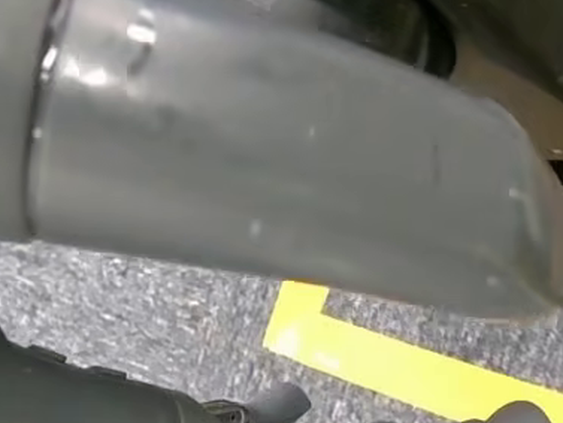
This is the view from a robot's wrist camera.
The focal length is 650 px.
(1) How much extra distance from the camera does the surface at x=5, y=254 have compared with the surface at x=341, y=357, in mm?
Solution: 281mm
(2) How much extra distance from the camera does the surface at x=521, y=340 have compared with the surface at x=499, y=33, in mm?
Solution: 400mm
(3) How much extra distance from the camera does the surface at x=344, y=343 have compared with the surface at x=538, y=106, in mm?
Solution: 464mm
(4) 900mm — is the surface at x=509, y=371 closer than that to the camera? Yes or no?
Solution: yes
